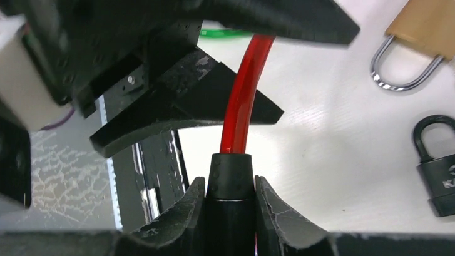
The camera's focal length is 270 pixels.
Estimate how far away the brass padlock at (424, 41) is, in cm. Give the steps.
Actual size ~ 6.5 cm
Opposite edges: (395, 18), (447, 60)
Size in the image = sqrt((447 - 395)**2 + (60 - 18)**2) = 67 px
Distance = focal length * actual size / size in the image = 270 * 6.5 / 67 = 26.2 cm
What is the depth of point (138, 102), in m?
0.164
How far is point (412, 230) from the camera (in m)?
0.251
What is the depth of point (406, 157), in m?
0.263
